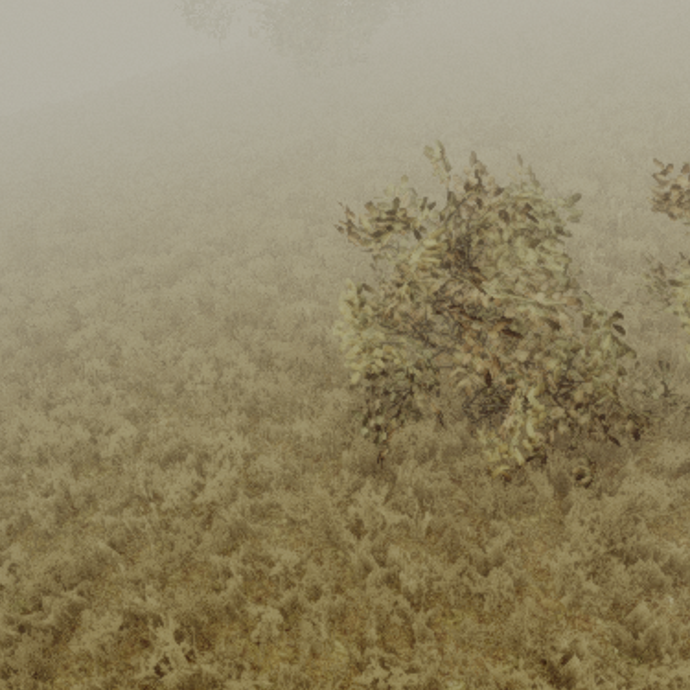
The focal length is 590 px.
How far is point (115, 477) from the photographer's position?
6592mm

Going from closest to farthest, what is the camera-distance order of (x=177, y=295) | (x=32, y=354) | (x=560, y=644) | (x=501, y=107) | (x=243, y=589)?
(x=560, y=644) → (x=243, y=589) → (x=32, y=354) → (x=177, y=295) → (x=501, y=107)

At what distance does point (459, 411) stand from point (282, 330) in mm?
2863

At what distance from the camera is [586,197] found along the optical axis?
1124 centimetres

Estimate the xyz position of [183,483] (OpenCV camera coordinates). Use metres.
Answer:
(-1.76, 1.50, 6.06)

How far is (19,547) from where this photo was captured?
18.7 feet

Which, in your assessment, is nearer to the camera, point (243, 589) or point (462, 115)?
point (243, 589)

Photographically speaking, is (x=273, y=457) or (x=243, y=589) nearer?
(x=243, y=589)

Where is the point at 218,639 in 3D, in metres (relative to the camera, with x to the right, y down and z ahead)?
(-1.16, 2.69, 5.04)

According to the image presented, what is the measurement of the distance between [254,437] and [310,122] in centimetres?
1479

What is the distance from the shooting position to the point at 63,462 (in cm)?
704

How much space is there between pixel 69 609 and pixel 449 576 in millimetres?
3638

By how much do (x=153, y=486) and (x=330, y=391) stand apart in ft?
8.56

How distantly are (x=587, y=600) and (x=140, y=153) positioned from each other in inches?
757

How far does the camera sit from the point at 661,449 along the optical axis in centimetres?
622

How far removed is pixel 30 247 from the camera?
1384 centimetres

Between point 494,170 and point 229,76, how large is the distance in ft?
77.8

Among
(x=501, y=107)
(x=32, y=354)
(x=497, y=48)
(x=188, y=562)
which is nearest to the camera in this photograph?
(x=188, y=562)

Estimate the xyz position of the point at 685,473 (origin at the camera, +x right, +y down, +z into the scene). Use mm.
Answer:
(3267, 1300, 6216)

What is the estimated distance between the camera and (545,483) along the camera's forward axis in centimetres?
563

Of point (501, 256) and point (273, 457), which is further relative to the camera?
point (273, 457)

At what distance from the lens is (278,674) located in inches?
169
